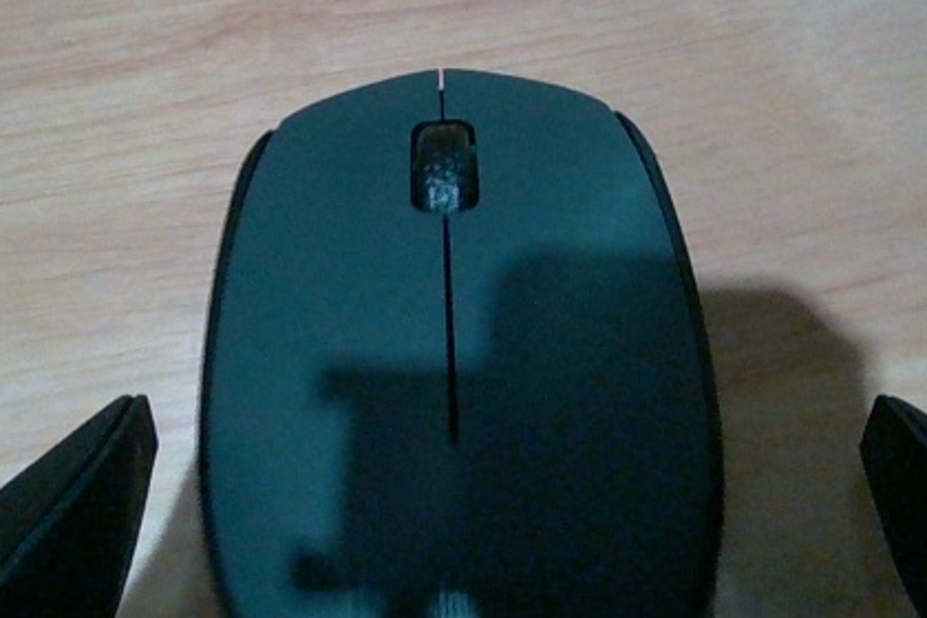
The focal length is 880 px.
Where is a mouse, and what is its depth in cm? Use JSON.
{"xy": [462, 453], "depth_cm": 8.3}
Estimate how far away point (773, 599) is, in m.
0.104
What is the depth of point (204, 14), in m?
0.144
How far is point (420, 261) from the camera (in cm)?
9.3
